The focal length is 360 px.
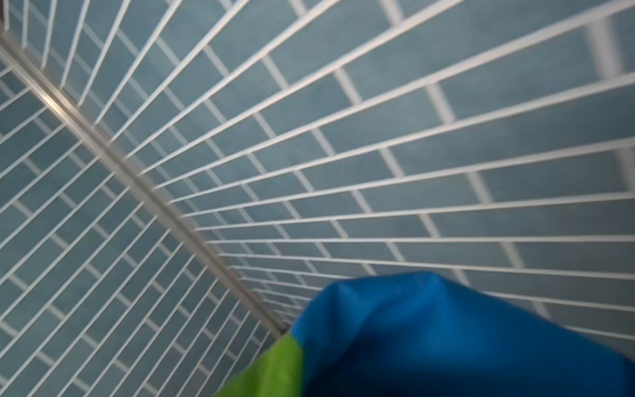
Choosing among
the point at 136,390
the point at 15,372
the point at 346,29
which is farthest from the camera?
the point at 136,390

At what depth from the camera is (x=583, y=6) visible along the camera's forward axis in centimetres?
21.6

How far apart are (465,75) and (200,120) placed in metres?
0.310

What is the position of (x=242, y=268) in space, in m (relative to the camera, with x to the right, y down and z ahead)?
(-0.158, 0.135, 0.716)

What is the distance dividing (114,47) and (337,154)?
1.036 feet

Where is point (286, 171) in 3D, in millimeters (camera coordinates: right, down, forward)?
(-41, -30, 437)

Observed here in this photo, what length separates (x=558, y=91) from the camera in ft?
0.825

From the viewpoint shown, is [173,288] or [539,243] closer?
[539,243]

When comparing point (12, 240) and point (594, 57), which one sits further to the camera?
point (12, 240)

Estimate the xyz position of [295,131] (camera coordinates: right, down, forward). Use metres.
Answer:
(-0.027, -0.066, 0.384)

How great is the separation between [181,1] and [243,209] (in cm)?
29.8

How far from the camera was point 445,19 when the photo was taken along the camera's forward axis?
248 millimetres

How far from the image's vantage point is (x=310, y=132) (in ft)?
1.222

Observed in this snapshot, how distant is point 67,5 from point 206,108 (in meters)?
0.217

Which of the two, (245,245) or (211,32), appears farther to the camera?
(245,245)

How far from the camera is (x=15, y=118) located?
1.928ft

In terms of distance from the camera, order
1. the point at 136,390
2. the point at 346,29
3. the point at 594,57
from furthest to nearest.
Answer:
the point at 136,390, the point at 346,29, the point at 594,57

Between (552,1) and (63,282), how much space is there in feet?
2.544

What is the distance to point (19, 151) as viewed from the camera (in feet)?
1.928

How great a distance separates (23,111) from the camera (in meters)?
0.597

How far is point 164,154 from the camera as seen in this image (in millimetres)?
550

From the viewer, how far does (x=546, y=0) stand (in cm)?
22.0

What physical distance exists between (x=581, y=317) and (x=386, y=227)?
0.629ft
